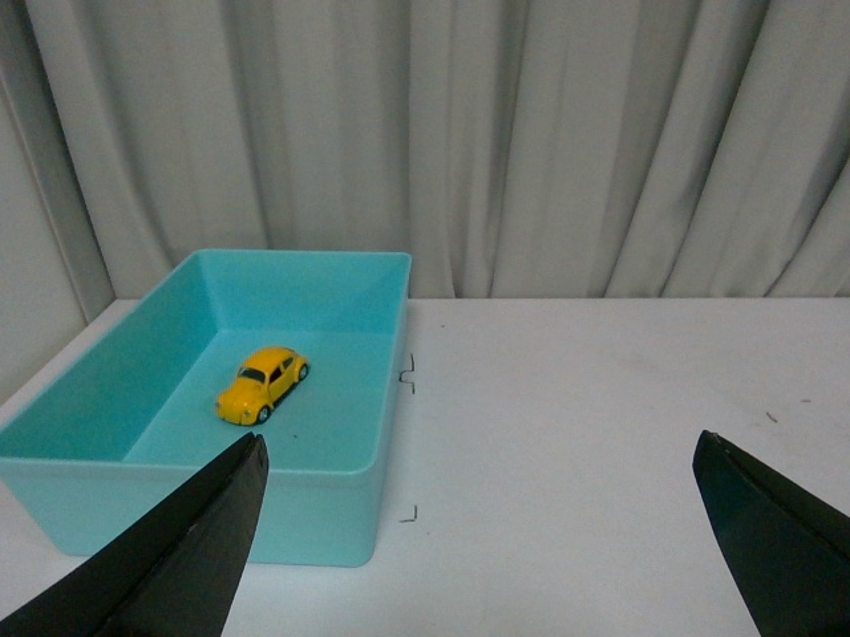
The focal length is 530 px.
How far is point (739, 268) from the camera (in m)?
0.638
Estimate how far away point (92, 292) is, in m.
0.619
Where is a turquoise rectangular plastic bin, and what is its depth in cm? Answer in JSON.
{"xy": [125, 425], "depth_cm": 43.5}
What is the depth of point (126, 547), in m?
0.070
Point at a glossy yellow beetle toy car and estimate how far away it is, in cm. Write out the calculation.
Position in the image: (270, 372)
Endpoints: (228, 420), (291, 351)
Size in the image = √((291 - 228)² + (420 - 351)²) = 93 px
Actual size ≈ 8.3 cm
Depth = focal length × actual size / size in the image = 530 × 8.3 / 93 = 47.3 cm
